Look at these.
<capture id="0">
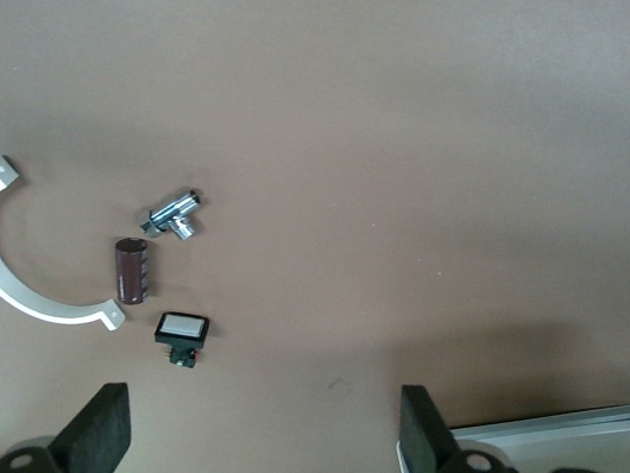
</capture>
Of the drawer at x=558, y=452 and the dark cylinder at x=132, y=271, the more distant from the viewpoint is the drawer.
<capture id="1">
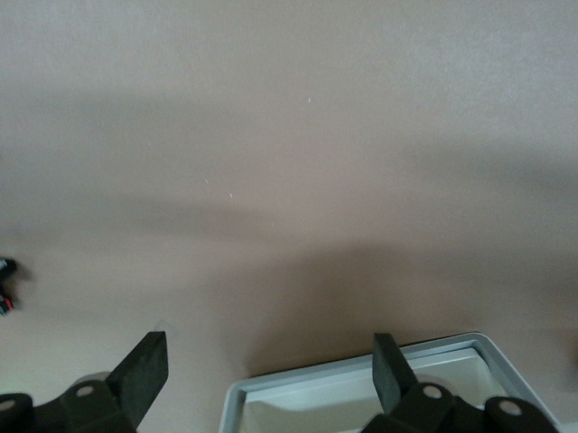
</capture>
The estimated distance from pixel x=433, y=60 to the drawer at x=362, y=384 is 31.8 centimeters.
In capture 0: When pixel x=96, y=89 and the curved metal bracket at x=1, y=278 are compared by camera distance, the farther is the curved metal bracket at x=1, y=278.
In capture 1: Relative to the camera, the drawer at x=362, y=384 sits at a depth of 36.9 centimeters.
